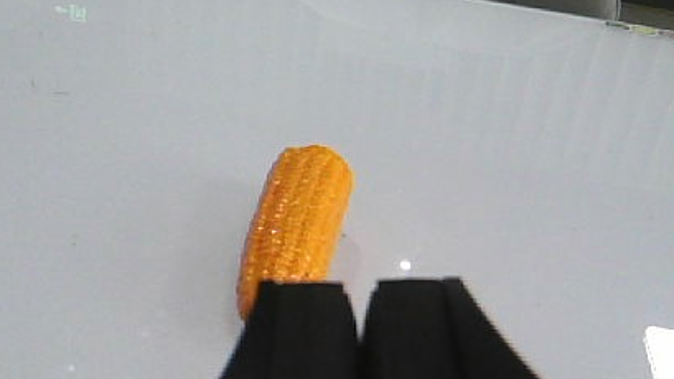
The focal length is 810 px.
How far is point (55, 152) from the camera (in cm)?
48.4
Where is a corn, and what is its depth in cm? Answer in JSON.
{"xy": [295, 226], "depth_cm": 37.9}
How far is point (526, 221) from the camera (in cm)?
49.0
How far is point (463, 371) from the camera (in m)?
0.089
